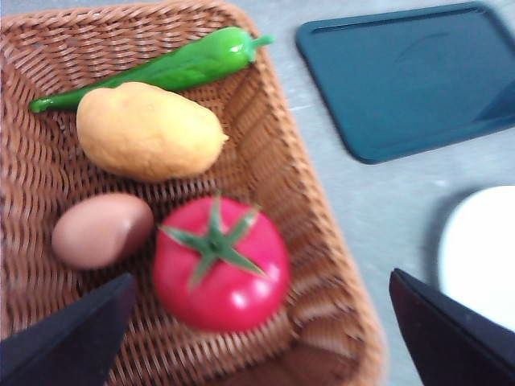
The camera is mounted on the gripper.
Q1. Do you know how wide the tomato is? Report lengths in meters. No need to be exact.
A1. 0.08 meters

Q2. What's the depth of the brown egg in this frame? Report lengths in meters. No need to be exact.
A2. 0.22 meters

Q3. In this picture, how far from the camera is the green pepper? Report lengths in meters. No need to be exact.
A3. 0.28 meters

